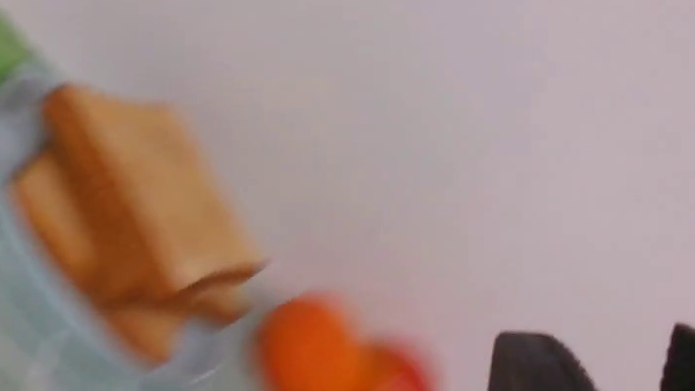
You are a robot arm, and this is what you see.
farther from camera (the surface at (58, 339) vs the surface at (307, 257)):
The surface at (307, 257)
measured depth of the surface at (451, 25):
0.561 m
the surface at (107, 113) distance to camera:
0.437 m
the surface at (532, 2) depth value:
0.558 m
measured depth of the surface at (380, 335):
0.662 m
